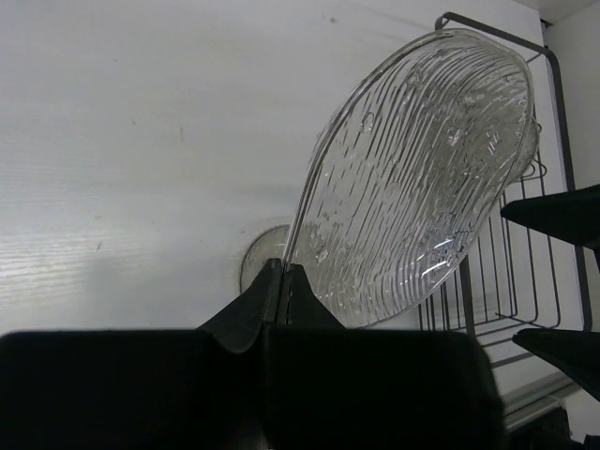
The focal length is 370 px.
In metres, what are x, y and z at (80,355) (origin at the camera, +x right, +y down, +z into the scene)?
(-0.020, 0.011, 0.033)

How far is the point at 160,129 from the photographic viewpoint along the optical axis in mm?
359

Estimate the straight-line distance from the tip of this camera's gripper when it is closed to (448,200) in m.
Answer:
0.101

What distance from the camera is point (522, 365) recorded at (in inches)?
23.55

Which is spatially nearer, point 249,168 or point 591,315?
point 249,168

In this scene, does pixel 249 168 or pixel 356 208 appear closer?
pixel 356 208

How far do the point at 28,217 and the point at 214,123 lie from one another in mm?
189

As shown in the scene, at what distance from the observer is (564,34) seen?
30.40 inches

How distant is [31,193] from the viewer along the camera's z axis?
11.94 inches

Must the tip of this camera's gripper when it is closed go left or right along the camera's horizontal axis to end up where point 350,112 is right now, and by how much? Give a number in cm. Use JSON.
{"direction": "right", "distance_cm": 2.5}

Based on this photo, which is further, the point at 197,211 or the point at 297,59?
the point at 297,59

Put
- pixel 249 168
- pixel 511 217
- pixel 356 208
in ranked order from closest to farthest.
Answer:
pixel 356 208 → pixel 511 217 → pixel 249 168

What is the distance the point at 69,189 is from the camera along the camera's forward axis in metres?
0.317

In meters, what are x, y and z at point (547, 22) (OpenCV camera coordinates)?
(0.532, -0.441, 0.781)

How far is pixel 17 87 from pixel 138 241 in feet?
0.527

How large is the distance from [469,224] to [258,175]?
9.81 inches

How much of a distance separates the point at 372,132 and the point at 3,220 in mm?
305

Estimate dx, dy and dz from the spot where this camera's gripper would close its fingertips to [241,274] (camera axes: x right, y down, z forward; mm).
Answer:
(-55, 31, 234)

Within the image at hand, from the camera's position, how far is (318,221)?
157 millimetres

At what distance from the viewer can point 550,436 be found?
0.568 meters

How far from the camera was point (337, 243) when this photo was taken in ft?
0.550

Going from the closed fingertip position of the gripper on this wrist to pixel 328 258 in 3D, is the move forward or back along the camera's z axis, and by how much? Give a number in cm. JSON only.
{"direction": "forward", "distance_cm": 2.0}

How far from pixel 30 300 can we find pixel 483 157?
34.4 centimetres

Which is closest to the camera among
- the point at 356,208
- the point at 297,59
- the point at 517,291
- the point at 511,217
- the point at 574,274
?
the point at 356,208

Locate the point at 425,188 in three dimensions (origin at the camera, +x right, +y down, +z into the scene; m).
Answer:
(0.062, -0.019, 0.181)

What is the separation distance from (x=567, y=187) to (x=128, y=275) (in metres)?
0.811

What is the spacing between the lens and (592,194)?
0.223 meters
